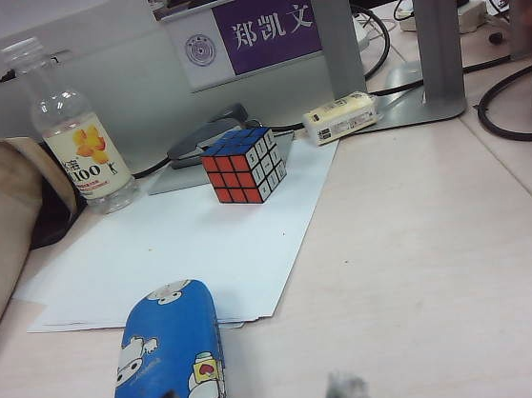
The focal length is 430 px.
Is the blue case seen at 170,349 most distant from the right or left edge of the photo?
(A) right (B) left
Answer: A
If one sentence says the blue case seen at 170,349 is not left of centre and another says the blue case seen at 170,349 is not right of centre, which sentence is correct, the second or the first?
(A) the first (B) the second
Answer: B
